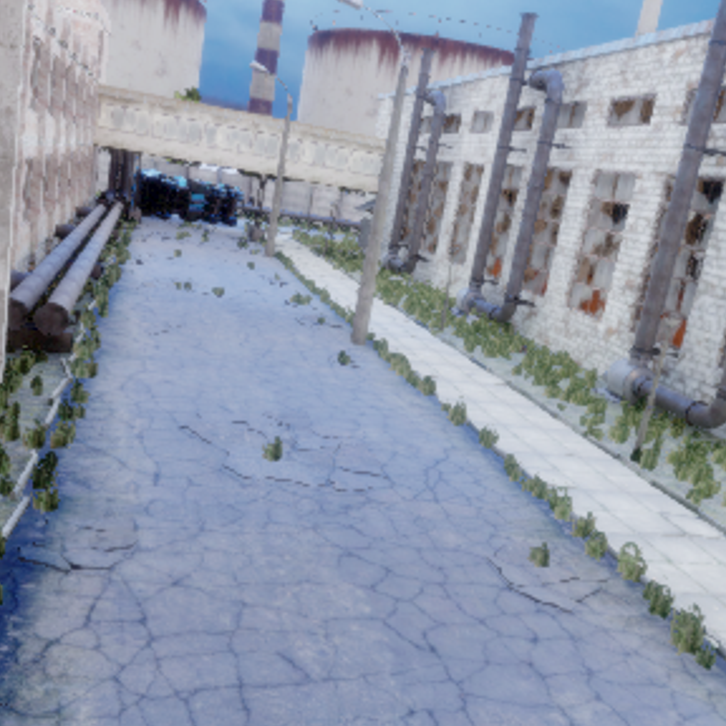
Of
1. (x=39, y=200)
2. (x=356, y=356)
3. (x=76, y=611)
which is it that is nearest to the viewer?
(x=76, y=611)

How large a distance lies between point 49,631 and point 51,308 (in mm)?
10900

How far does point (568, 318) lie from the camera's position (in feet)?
99.7

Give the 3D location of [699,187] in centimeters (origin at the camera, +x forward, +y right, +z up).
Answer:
(5185, 2158, 1119)

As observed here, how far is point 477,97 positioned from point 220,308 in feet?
68.2

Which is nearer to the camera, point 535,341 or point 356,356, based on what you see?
point 356,356

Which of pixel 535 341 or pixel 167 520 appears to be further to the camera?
pixel 535 341

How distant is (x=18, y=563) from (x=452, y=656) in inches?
208

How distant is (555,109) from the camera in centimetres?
3115

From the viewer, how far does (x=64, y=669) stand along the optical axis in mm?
7898

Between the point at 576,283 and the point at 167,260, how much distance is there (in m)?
18.7

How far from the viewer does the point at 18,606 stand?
881 cm

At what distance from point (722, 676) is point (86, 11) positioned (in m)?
48.2

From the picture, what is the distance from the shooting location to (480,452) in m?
17.1

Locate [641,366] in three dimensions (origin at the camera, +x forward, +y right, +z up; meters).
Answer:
(23.94, 8.29, -0.13)

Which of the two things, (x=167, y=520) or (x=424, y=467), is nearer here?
(x=167, y=520)

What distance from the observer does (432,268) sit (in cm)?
4533

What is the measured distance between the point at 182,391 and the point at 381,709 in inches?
428

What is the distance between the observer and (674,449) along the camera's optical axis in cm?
1994

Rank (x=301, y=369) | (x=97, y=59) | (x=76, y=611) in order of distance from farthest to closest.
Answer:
(x=97, y=59)
(x=301, y=369)
(x=76, y=611)

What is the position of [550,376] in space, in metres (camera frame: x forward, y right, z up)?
(24.88, 5.81, -0.45)

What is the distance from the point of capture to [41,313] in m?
17.9

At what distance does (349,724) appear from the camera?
7787 millimetres
